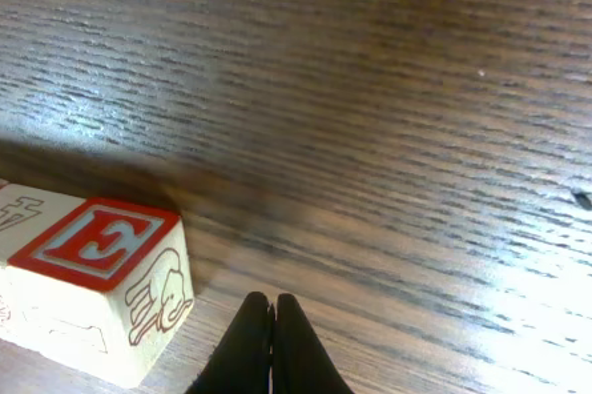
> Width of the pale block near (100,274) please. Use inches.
1.8 in
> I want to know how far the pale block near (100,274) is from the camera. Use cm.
9.3 cm
